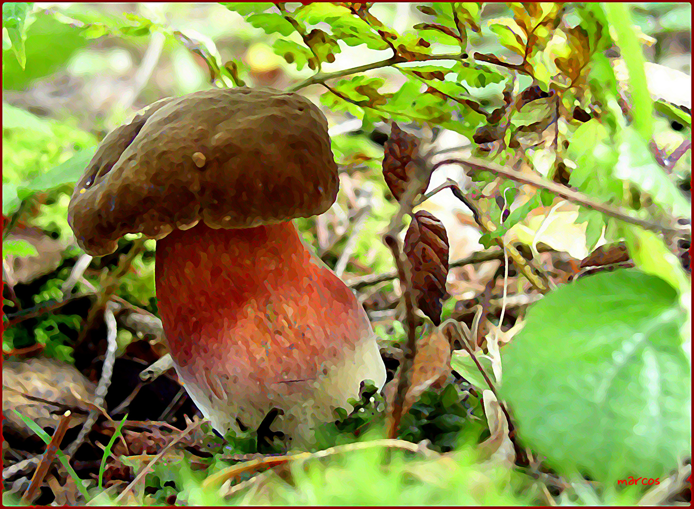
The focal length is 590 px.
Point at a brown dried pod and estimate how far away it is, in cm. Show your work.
Pixel: (428, 262)
Opposite edges: (424, 210), (433, 323)
Apparent size = sqrt((433 - 424)**2 + (323 - 210)**2) = 113 px
Real size ~ 3.1 cm
Distance = focal length * real size / apparent size = 590 * 3.1 / 113 = 16.2 cm
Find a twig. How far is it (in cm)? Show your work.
Pixel: (407, 297)
Opposite edges: (394, 437), (417, 162)
Apparent size = sqrt((417 - 394)**2 + (437 - 162)**2) = 276 px
Real size ~ 7.7 cm
Distance = focal length * real size / apparent size = 590 * 7.7 / 276 = 16.5 cm
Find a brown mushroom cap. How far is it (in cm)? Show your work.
Pixel: (205, 167)
Opposite edges: (70, 201), (328, 140)
Apparent size = sqrt((328 - 70)**2 + (201 - 140)**2) = 265 px
Real size ~ 8.0 cm
Distance = focal length * real size / apparent size = 590 * 8.0 / 265 = 17.8 cm
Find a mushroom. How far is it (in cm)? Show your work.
Pixel: (235, 255)
Opposite edges: (166, 99), (310, 441)
Apparent size = sqrt((310 - 166)**2 + (441 - 99)**2) = 371 px
Real size ~ 12.3 cm
Distance = focal length * real size / apparent size = 590 * 12.3 / 371 = 19.6 cm
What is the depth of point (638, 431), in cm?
11.2
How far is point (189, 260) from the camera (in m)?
0.207
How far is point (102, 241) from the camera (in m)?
0.190
